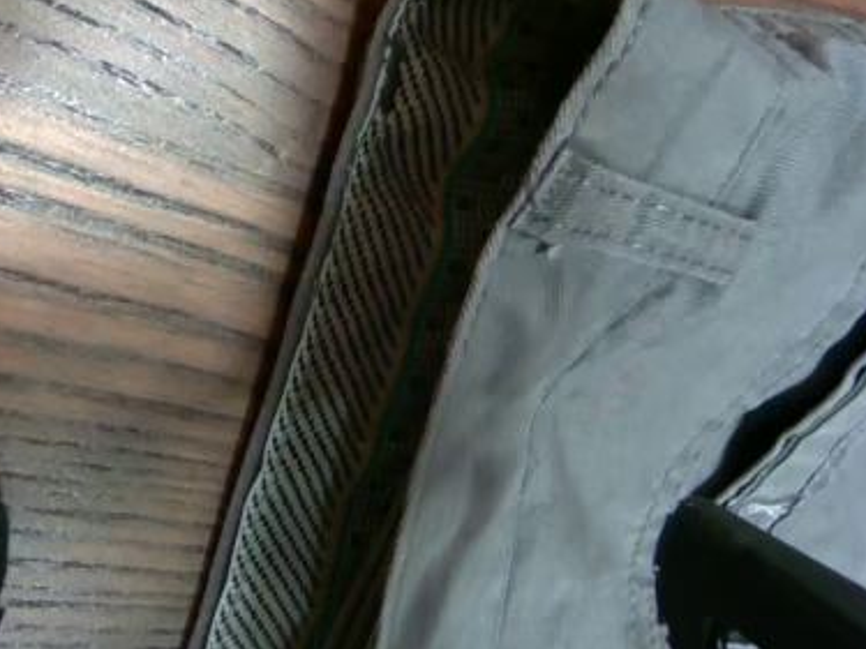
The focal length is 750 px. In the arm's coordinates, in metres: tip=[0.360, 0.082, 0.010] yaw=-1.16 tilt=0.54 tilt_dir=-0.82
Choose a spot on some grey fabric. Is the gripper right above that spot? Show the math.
Grey fabric: at (790, 165)
Where the gripper would land: (261, 449)
Offset right in the image: about 0.074 m
Offset up in the image: about 0.042 m
Image right, in the arm's axes = (cos(yaw), sin(yaw)) = (cos(-1.16), sin(-1.16)) = (0.399, -0.917)
Image up, in the arm's axes = (-sin(yaw), cos(yaw)) = (0.917, 0.399)
Move = offset right * image right + offset up * image up = 0.074 * (0.399, -0.917) + 0.042 * (0.917, 0.399) = (0.068, -0.051) m
Goal = tip + move = (0.360, 0.082) + (0.068, -0.051) = (0.428, 0.031) m
Distance to move = sqrt(0.068^2 + (-0.051)^2) = 0.085 m
Lined up (within 0.02 m)? 0.085 >= 0.02, so no
